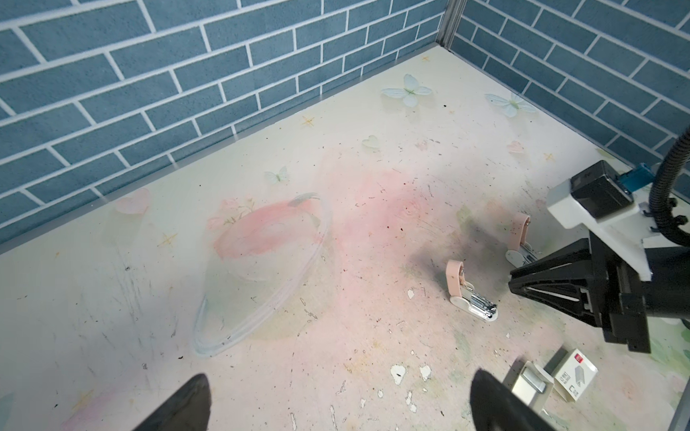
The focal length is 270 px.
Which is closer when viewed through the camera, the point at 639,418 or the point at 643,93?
the point at 639,418

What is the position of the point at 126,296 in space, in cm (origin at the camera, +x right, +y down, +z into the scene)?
(-29.7, 10.2, 35.0)

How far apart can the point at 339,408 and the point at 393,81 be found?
61.9cm

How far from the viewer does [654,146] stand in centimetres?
56.2

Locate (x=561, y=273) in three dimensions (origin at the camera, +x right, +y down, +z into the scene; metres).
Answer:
(0.208, 0.053, 0.261)

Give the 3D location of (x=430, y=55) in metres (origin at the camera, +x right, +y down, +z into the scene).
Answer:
(0.217, -0.381, 0.714)

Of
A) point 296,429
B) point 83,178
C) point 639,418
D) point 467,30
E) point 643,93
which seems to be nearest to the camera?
point 296,429

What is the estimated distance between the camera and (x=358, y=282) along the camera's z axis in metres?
0.386

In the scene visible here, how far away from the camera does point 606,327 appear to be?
0.790ft

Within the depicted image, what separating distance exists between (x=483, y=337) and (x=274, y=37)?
1.809 ft

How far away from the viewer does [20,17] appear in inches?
11.07

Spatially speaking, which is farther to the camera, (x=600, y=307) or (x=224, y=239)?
(x=224, y=239)

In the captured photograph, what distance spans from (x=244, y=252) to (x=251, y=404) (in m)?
0.186

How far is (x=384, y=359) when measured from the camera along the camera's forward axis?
13.25 inches

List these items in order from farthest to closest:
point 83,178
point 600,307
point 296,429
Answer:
point 83,178, point 296,429, point 600,307

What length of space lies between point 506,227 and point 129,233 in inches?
23.73

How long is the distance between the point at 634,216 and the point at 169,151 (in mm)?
611

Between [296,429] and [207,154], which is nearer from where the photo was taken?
[296,429]

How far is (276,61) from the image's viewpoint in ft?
1.659

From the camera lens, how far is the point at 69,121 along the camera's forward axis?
36.0cm

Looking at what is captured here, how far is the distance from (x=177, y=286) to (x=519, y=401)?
0.406 meters

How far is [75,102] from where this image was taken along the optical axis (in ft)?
1.152

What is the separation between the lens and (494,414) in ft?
0.246
